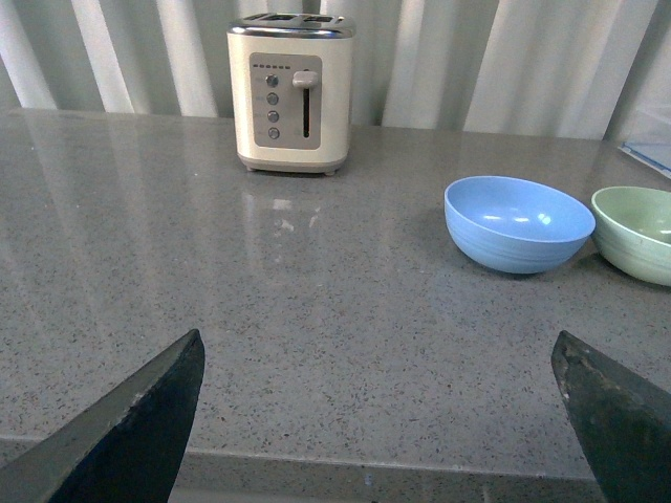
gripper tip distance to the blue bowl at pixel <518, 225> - 15.2 inches.
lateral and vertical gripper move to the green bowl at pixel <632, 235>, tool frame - Right: 9.6 inches / down: 3.6 inches.
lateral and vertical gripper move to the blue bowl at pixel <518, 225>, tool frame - Right: 7.2 inches / down: 4.7 inches.
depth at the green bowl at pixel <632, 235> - 13.9 inches.
